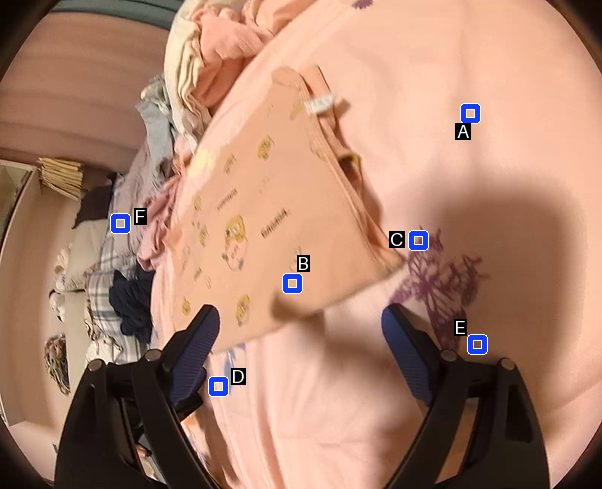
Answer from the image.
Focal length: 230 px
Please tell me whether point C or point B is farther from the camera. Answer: point B
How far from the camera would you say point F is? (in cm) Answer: 77.0 centimeters
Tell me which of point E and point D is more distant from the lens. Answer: point D
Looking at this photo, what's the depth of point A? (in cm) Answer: 7.8 centimeters
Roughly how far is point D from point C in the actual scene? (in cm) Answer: 25.4 centimeters
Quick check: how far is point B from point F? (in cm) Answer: 100.9 centimeters
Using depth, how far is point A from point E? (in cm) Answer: 10.9 centimeters
